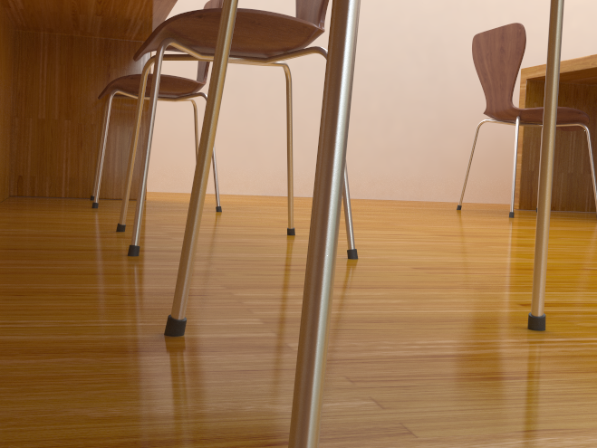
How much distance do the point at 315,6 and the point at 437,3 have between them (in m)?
2.60

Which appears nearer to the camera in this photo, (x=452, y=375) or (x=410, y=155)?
(x=452, y=375)

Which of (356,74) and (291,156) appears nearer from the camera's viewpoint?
(291,156)

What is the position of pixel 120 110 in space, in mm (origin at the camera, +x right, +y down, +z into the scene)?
(-618, -393, 2784)

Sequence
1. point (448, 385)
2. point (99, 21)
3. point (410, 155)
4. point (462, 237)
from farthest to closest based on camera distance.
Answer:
point (410, 155), point (99, 21), point (462, 237), point (448, 385)

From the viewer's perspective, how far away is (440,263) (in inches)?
52.3

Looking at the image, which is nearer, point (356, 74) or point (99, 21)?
point (99, 21)

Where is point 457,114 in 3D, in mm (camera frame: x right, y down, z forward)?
(788, -542, 3948)

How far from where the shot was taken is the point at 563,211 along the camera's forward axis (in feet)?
11.6

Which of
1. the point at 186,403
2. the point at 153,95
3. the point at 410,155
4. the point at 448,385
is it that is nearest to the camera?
the point at 186,403

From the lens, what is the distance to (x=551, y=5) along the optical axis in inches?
28.3

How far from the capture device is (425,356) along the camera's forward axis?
0.67 meters

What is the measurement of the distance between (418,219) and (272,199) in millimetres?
1018

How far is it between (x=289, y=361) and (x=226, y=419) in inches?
5.9

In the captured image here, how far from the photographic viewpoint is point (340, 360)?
64 centimetres

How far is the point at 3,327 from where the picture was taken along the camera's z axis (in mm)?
705

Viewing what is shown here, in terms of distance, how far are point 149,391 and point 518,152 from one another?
311 centimetres

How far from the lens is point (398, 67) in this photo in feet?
12.6

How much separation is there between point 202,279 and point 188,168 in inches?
104

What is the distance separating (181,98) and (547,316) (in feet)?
5.96

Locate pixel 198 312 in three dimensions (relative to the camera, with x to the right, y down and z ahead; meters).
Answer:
(-0.10, 0.09, 0.81)

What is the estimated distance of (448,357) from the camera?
67 centimetres

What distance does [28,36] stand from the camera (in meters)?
2.69
